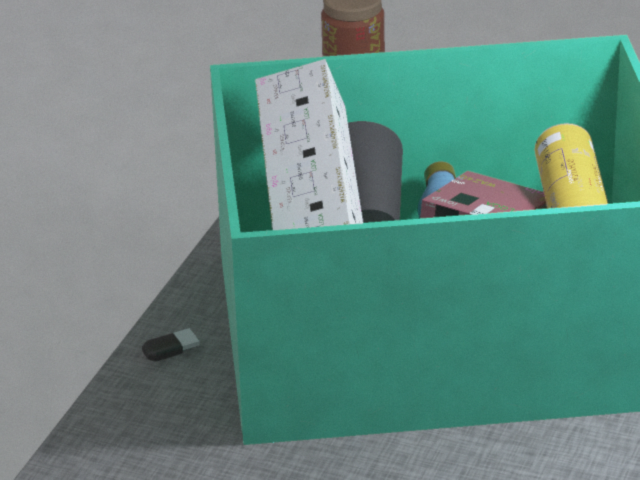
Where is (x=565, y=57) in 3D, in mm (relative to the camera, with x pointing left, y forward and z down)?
(-235, 2153, -174)

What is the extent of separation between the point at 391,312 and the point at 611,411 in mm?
236

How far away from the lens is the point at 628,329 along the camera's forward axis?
1.972 metres

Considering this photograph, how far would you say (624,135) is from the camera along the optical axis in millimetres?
2164

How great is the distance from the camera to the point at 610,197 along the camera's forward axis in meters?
2.247

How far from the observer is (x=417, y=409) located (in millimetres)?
1997

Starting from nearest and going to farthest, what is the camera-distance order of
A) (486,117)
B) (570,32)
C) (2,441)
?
(486,117) < (2,441) < (570,32)

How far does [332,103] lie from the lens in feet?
6.641

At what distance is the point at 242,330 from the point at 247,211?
0.986 feet

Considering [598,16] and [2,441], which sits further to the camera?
[598,16]

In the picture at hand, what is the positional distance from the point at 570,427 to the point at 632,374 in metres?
0.073

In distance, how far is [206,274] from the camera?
222.5 cm

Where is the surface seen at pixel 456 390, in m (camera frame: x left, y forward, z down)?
(-0.121, 1.990, 0.133)

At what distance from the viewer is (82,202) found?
12.450 feet

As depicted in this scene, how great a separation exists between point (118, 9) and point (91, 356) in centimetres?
113.4

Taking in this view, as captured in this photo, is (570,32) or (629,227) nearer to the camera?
(629,227)

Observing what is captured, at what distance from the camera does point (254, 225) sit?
2.222 m
